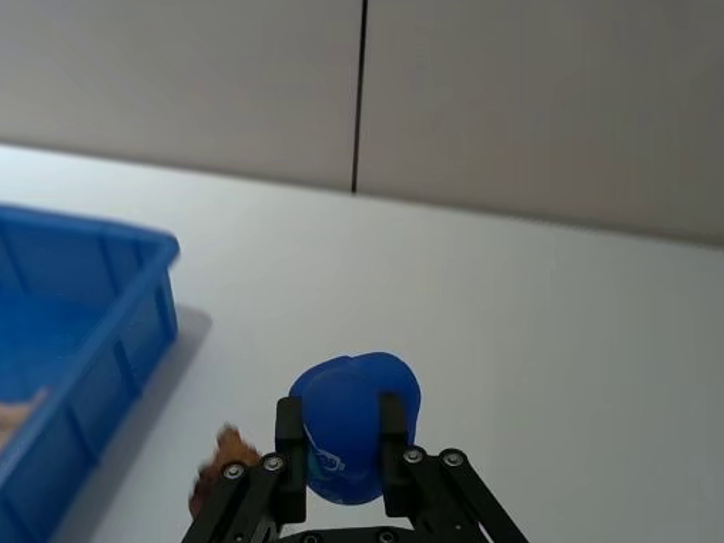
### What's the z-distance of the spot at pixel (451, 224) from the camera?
The camera sees the spot at pixel (451, 224) at a depth of 48.1 cm.

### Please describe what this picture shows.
A black gripper holds a rounded blue object above a white surface, with a blue plastic bin on the left, a brown object partly hidden behind the gripper, and a plain grey wall or panel behind.

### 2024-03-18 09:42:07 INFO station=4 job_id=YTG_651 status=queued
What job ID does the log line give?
YTG_651

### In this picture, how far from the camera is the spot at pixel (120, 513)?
The z-distance from the camera to the spot at pixel (120, 513) is 27.0 cm.

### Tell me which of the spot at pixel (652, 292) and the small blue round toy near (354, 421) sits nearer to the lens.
The spot at pixel (652, 292) and the small blue round toy near (354, 421) differ in depth, and the closer of them is the small blue round toy near (354, 421).

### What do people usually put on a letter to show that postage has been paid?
A stamp

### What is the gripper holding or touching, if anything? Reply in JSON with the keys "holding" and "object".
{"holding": true, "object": "rounded blue object"}

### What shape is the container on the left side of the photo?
It looks like an open-topped rectangular box with a rounded corner.

